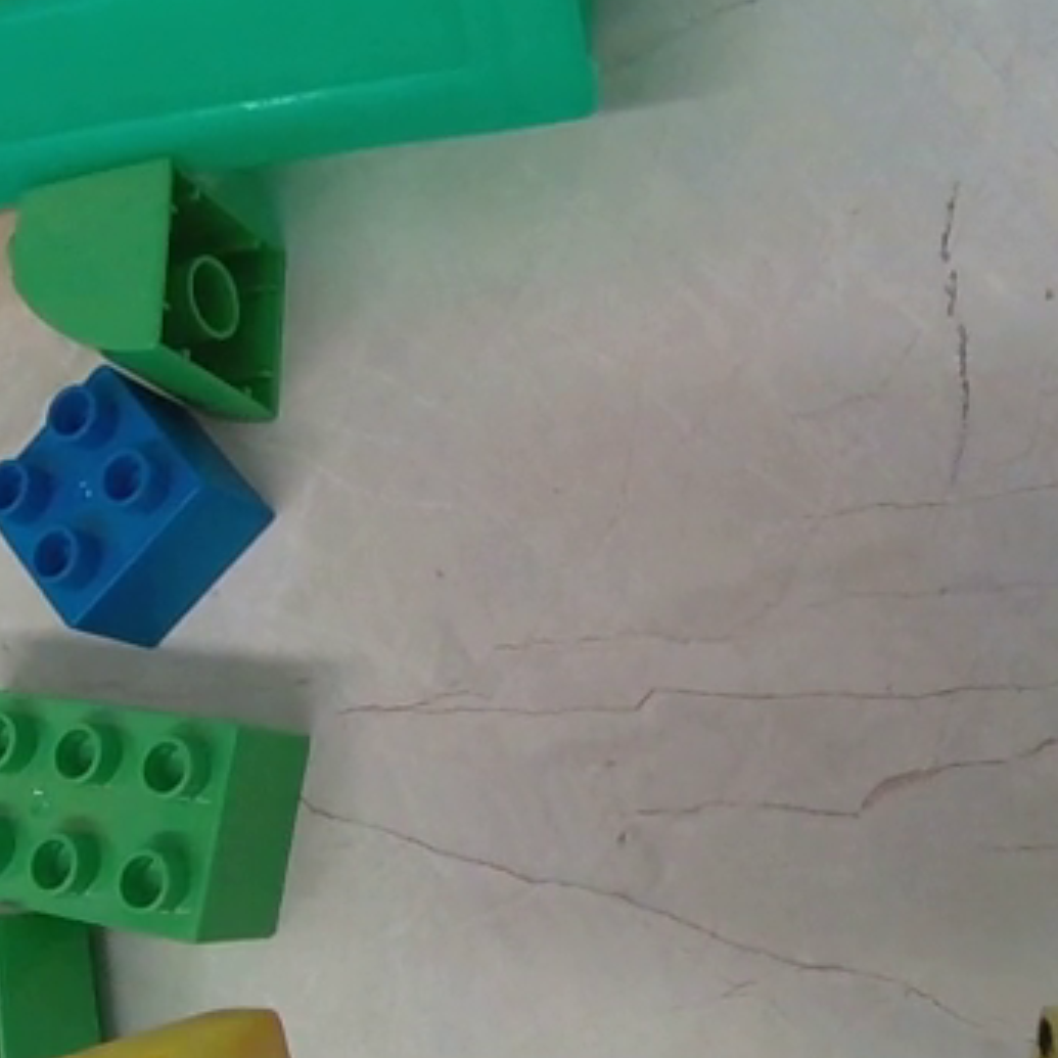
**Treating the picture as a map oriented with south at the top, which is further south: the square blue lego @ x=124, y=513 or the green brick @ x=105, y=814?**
the square blue lego

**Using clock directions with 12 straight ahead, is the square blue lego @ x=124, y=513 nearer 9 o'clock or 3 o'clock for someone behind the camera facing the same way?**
9 o'clock

